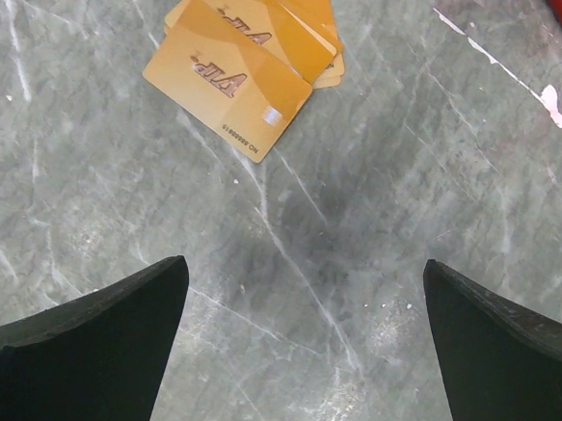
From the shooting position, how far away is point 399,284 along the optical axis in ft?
0.794

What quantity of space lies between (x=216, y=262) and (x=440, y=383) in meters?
0.152

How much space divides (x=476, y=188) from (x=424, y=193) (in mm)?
32

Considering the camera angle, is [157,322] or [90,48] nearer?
[157,322]

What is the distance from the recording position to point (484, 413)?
89 millimetres

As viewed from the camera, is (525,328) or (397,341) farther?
(397,341)

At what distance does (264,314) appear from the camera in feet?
0.802

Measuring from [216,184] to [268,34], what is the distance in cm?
9.2

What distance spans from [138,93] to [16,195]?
0.090 metres

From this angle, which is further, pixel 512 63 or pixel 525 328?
pixel 512 63

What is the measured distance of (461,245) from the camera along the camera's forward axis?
24.1 centimetres

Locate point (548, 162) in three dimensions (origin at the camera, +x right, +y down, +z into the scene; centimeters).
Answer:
(16.5, -3.0, 24.0)

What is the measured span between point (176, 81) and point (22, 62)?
0.089 meters

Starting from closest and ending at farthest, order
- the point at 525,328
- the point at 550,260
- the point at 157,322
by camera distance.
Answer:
the point at 525,328, the point at 157,322, the point at 550,260

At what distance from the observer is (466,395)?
10.2cm

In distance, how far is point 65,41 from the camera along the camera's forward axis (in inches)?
9.96

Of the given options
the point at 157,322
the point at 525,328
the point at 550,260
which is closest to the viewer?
the point at 525,328

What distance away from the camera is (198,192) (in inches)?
9.76

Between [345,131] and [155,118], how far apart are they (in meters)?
0.111

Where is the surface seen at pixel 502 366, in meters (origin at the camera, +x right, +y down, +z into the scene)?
(0.046, 0.032, 0.081)

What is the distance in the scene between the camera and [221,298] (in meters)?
0.246

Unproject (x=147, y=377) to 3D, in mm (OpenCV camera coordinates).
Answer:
(-38, 48, 121)

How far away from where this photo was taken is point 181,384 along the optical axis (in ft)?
0.805
